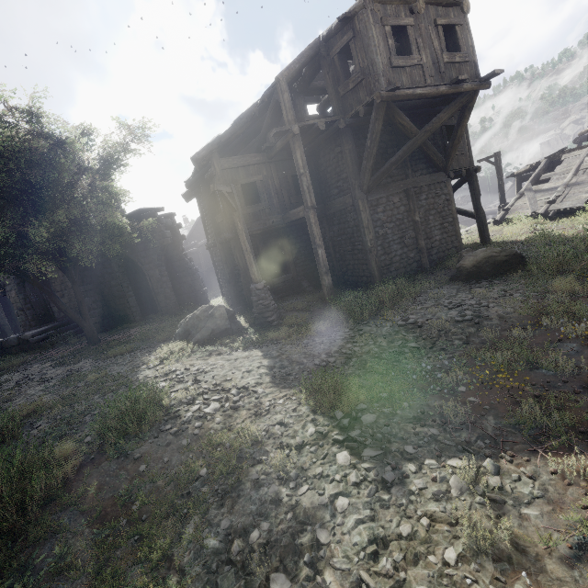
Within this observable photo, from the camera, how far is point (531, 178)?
66.0 ft

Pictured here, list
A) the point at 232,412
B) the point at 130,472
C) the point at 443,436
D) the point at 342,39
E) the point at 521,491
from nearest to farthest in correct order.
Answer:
the point at 521,491 < the point at 443,436 < the point at 130,472 < the point at 232,412 < the point at 342,39

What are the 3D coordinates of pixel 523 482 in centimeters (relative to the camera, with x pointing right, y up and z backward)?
(240, -198, -308)

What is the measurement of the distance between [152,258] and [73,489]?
52.7ft

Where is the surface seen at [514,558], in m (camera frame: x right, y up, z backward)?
(1.88, -2.24, -2.50)

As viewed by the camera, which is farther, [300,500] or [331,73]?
[331,73]

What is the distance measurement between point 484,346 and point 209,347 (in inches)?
292

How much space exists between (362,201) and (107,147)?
11.4 metres

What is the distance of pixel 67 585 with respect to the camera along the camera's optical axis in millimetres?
3133

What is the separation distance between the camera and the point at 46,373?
1052 cm

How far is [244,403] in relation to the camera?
5688mm

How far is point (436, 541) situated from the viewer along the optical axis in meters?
2.77

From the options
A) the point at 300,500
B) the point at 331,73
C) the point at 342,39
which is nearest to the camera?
the point at 300,500

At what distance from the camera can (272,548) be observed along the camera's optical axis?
10.2 ft

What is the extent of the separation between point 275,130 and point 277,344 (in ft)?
24.1

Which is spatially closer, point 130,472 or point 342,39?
point 130,472

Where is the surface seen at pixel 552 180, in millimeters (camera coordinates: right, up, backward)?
(16425, 7206, -18672)

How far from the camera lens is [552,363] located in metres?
4.74

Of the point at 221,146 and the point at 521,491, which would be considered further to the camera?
the point at 221,146

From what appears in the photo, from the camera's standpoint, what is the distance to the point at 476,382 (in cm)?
488

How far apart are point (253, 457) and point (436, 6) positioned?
579 inches

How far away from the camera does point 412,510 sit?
311cm

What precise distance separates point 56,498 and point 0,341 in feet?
64.3
